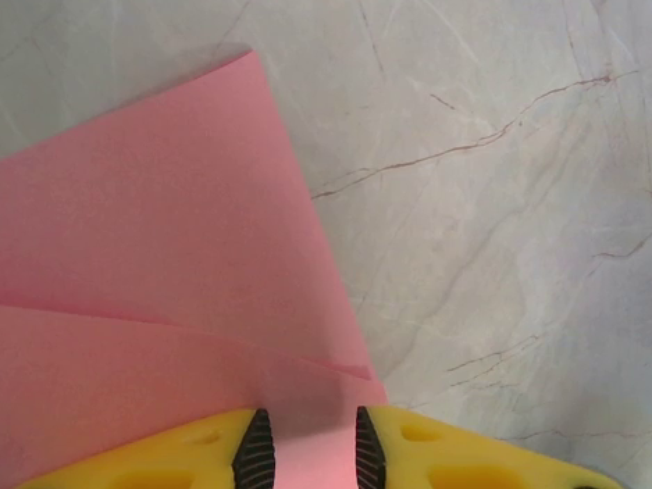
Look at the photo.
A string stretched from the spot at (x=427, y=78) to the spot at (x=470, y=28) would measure 1.3 cm.
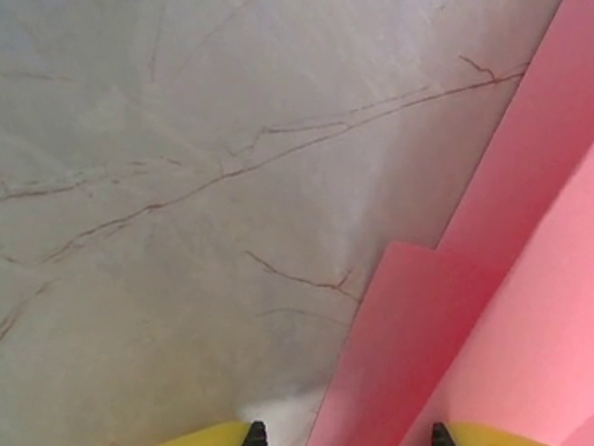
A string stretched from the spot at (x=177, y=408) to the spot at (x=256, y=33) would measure 5.3 cm.
